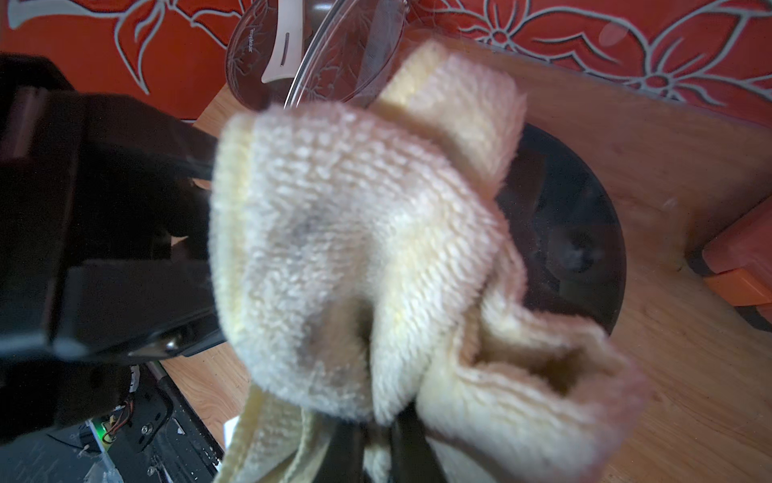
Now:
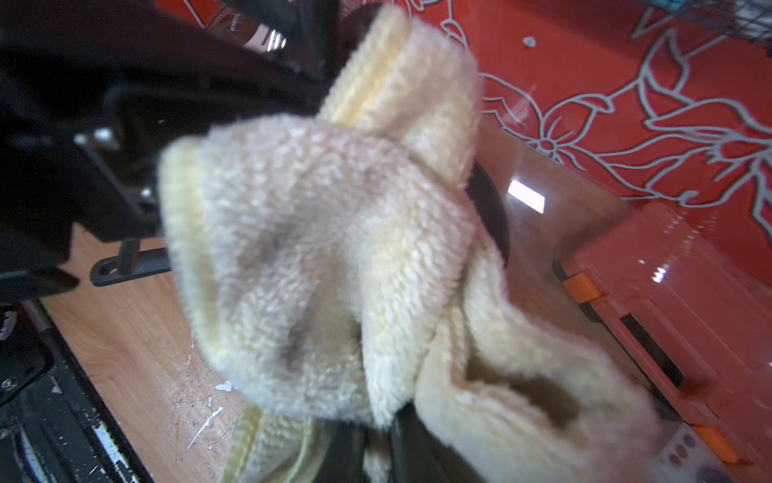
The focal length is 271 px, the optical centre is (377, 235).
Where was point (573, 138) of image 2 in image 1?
[703, 64]
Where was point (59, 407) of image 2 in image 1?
[185, 446]
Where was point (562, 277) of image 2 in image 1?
[704, 273]
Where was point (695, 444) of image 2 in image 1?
out of view
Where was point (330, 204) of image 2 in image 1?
moved
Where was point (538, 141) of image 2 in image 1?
[642, 79]
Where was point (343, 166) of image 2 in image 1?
moved
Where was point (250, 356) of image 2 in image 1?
moved
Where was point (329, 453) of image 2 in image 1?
on the gripper
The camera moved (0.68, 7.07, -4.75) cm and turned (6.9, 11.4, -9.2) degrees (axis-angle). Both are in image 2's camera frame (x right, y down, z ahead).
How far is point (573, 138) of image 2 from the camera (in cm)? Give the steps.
In image 1: (703, 64)
Lens distortion: small, but non-square pixels can throw off triangulation
Depth ≈ 48.2 cm
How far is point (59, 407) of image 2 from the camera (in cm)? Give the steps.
In image 1: (185, 446)
Lens distortion: small, but non-square pixels can throw off triangulation
Depth ≈ 33.3 cm
